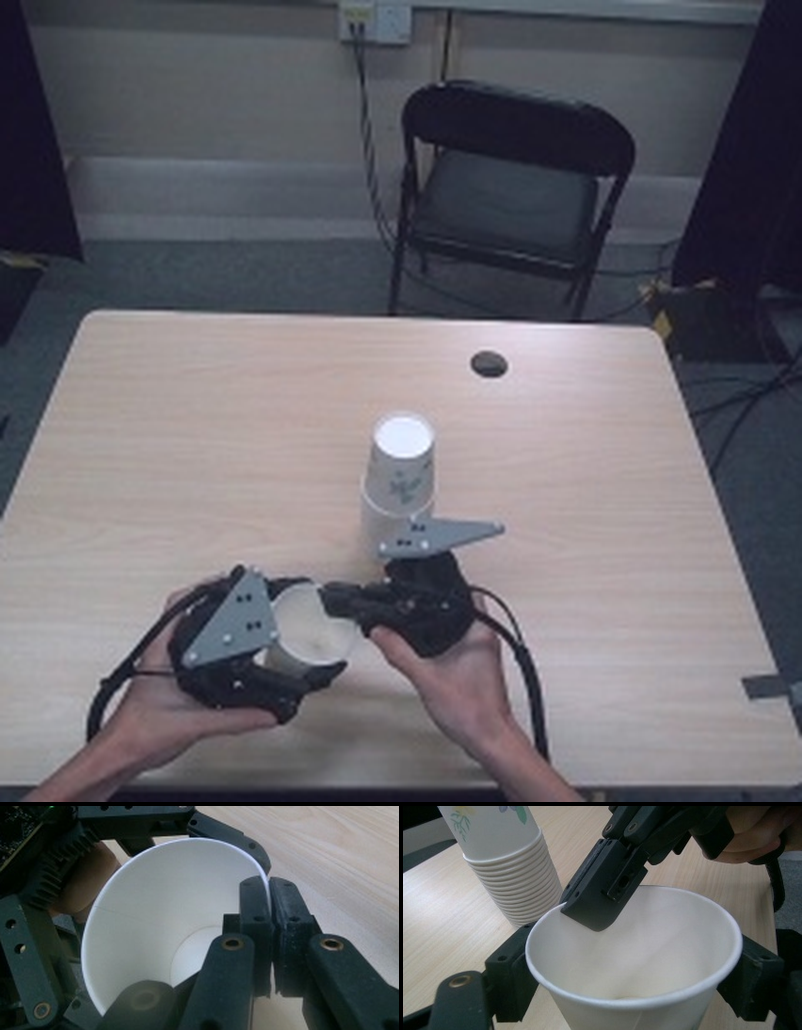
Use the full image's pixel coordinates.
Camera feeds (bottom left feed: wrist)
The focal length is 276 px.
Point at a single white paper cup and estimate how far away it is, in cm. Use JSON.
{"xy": [157, 907], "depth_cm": 10.8}
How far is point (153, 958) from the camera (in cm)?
11.1
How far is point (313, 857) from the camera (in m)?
0.251
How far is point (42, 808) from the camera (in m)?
0.107
